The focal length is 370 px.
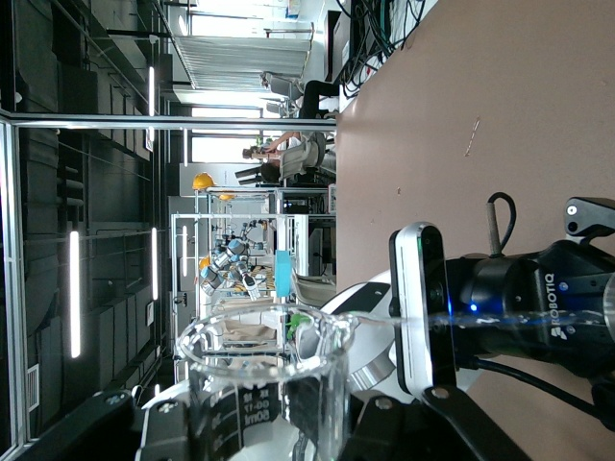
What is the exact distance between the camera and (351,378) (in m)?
0.342

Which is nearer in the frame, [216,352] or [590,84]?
[216,352]

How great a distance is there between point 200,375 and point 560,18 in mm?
478

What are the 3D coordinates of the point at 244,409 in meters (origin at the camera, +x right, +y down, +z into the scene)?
(-0.018, 0.049, 0.102)

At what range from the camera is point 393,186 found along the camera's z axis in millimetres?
851

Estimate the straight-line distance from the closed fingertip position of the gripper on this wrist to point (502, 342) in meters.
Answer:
0.151

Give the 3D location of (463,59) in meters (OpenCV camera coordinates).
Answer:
(0.232, -0.261, 0.555)

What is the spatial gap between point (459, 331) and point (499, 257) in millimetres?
60

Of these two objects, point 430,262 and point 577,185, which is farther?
point 577,185

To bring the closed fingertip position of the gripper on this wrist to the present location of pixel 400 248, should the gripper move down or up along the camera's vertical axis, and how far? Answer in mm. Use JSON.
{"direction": "up", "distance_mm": 49}

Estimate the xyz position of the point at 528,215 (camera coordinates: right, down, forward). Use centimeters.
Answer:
(25.5, -1.9, 42.9)

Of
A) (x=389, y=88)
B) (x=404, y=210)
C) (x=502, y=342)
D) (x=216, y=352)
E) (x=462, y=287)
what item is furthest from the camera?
(x=389, y=88)

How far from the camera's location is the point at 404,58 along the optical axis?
77.6cm

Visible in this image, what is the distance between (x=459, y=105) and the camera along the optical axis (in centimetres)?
56.9

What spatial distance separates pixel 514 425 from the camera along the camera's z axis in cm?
45.5

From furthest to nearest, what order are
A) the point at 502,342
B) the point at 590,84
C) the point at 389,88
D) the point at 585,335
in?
the point at 389,88 → the point at 590,84 → the point at 502,342 → the point at 585,335

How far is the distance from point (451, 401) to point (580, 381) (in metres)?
0.358

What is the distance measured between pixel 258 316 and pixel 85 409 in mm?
67

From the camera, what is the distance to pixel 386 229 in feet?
2.944

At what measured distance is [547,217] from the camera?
0.401 meters

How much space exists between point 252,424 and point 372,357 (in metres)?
0.257

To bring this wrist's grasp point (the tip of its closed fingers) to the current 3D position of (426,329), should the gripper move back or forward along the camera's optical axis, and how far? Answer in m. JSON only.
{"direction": "forward", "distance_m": 0.056}

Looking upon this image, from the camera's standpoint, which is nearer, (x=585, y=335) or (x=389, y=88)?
(x=585, y=335)

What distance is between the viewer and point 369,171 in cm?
102.1

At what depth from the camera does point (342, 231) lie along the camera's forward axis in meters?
1.339

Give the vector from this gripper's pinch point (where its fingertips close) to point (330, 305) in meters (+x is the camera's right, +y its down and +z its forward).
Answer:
(0.033, 0.019, 0.236)

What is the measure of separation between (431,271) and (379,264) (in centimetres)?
73.1
